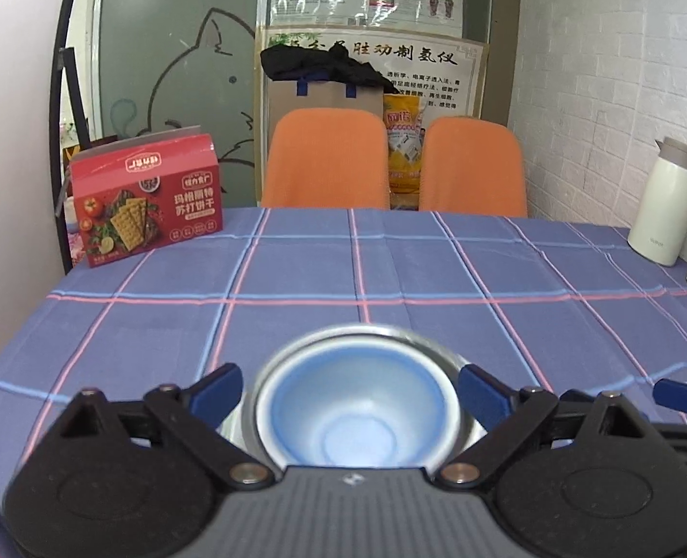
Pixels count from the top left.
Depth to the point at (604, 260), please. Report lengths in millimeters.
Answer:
515mm
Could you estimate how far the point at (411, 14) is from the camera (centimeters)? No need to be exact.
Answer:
114cm
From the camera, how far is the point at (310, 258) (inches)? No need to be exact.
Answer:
19in
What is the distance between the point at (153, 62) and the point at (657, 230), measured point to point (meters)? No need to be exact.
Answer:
1.86m
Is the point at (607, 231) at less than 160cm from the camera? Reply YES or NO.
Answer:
YES
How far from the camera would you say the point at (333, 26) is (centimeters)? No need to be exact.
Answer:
118cm
